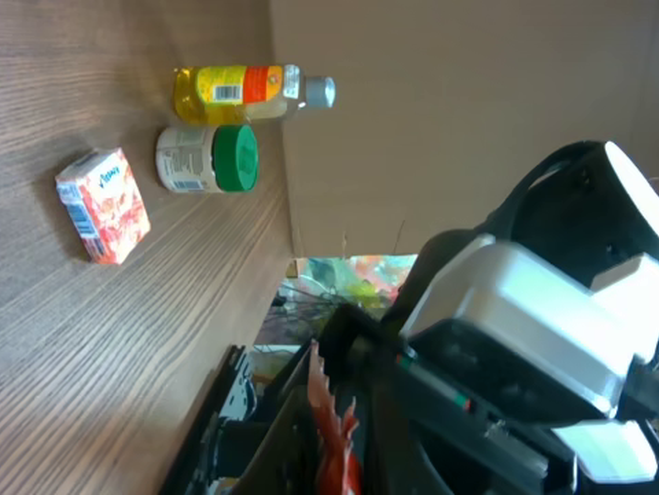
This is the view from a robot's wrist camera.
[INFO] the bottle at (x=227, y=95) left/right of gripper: left
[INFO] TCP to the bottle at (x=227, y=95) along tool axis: 0.403 meters
